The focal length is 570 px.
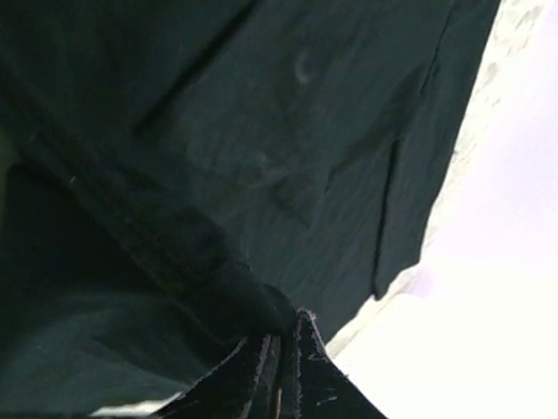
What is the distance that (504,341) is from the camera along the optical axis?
0.920 metres

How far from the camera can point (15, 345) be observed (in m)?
0.225

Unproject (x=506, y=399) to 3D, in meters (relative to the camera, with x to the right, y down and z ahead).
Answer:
(0.427, 0.356, 1.019)

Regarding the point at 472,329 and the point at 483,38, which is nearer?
the point at 483,38

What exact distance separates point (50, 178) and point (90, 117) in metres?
0.025

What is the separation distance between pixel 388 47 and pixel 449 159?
0.884ft

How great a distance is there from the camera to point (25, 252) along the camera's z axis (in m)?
0.197

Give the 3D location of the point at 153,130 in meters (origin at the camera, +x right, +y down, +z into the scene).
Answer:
(-0.047, -0.030, 0.222)

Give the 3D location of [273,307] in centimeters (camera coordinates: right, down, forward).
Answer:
(-0.1, 2.4, 13.7)

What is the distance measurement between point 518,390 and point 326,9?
3.032 ft

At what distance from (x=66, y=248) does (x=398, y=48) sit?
0.227m

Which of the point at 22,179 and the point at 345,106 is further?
the point at 345,106

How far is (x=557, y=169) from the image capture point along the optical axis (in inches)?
25.06

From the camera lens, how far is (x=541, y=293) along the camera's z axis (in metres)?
0.779

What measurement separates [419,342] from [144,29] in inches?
39.08

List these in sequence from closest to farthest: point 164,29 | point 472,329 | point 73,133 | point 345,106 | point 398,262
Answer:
point 73,133, point 164,29, point 345,106, point 398,262, point 472,329

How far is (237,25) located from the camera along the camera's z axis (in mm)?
216

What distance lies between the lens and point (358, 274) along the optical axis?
24.57 inches

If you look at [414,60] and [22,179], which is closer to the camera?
[22,179]

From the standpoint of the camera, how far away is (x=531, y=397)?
37.46 inches

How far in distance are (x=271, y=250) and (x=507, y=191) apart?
17.64 inches

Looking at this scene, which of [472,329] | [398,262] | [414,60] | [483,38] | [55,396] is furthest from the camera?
[472,329]

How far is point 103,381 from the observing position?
0.945 feet
